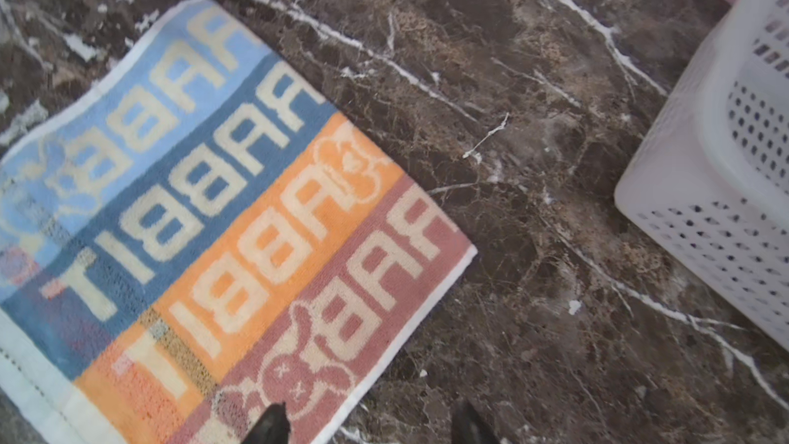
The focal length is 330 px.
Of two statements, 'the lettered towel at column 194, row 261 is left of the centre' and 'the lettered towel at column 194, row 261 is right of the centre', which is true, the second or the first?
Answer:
The first
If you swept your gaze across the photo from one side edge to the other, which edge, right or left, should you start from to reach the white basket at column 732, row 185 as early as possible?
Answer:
Right
